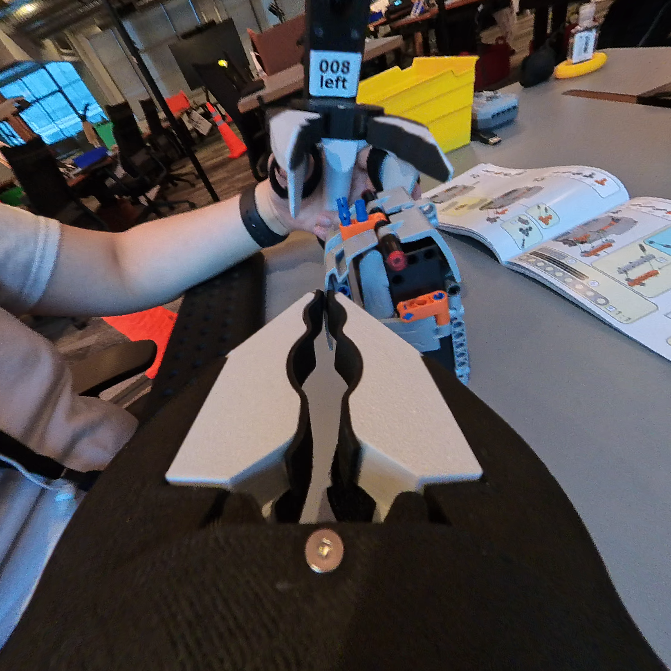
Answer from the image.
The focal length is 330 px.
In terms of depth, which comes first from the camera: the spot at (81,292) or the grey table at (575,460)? The grey table at (575,460) is closer.
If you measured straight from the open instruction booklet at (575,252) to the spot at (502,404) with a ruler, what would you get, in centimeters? Around 14.1 centimeters.
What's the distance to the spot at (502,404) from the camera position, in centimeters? Around 19.3 centimeters.
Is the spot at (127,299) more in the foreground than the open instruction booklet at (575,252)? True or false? false
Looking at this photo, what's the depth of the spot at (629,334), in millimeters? It's roughly 196 millimeters from the lens.
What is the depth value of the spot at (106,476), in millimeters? Estimated at 65 millimeters.
